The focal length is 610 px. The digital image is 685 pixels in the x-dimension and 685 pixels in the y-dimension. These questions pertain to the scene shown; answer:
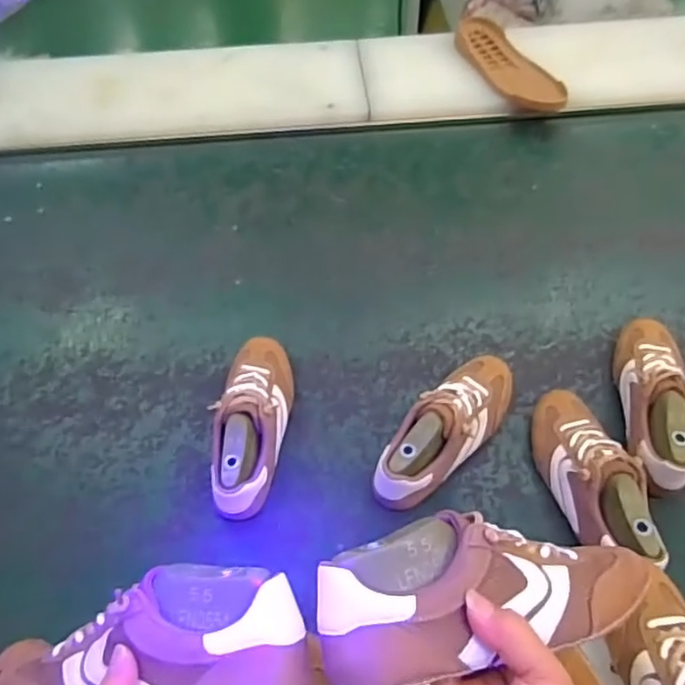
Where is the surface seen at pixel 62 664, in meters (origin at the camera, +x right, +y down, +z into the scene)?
(-0.182, 0.209, 0.386)

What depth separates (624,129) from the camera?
113.8cm

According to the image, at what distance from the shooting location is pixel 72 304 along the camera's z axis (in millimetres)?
878

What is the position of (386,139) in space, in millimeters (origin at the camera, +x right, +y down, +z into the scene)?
(80, -371, 1119)

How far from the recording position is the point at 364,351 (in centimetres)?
83.6

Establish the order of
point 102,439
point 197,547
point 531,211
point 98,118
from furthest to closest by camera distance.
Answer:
point 98,118, point 531,211, point 102,439, point 197,547

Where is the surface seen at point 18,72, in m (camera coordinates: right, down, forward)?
(-0.617, -0.513, 1.156)

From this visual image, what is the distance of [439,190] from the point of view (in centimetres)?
102.7

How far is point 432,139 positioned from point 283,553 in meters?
0.763

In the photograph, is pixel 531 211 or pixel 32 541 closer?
pixel 32 541

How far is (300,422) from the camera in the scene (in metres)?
0.768

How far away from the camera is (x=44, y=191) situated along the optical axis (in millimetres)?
1027

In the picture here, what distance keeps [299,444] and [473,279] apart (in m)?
0.366

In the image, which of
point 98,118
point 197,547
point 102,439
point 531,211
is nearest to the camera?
point 197,547

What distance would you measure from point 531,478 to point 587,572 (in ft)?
1.088

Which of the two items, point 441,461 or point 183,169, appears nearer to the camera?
point 441,461

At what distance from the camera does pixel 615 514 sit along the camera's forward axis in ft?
2.034

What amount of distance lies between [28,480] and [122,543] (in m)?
0.151

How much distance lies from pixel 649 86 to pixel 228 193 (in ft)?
2.976

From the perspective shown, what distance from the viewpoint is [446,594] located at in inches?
14.12

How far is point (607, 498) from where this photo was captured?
62.8 centimetres

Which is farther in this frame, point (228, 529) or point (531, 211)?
point (531, 211)

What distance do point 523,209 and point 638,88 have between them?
54.3 centimetres
